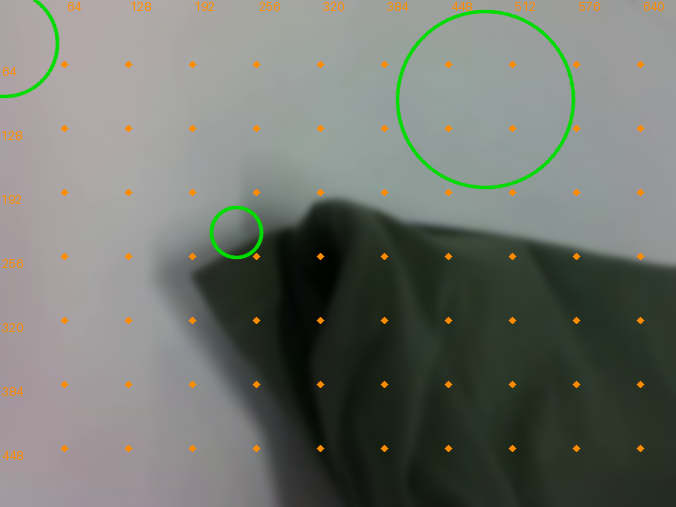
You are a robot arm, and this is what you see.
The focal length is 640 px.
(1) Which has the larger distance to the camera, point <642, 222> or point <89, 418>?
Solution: point <642, 222>
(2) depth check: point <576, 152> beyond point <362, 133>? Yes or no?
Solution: Yes
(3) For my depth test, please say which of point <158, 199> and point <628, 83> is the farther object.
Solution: point <628, 83>
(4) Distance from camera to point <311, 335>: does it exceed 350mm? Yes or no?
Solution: No
